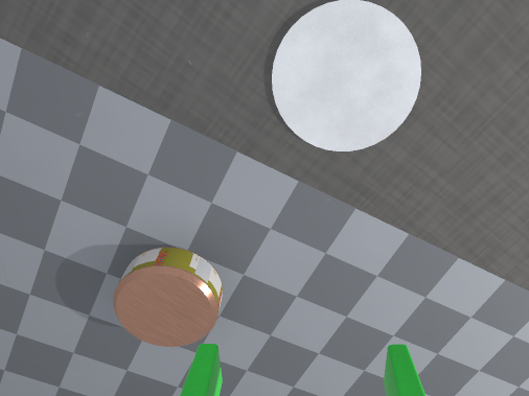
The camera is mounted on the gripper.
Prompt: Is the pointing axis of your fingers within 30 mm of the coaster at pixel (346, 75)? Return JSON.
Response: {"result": false}

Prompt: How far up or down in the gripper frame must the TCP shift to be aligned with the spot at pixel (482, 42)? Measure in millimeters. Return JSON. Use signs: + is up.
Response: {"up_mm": 67}

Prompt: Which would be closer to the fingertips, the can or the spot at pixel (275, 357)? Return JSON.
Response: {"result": "can"}

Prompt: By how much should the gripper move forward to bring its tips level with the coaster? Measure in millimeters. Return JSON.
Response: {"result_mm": 211}

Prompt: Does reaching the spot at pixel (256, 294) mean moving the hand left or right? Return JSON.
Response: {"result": "left"}

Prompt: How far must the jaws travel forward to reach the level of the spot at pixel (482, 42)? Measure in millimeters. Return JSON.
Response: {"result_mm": 218}

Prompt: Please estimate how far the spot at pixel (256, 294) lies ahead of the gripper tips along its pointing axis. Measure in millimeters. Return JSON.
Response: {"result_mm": 211}

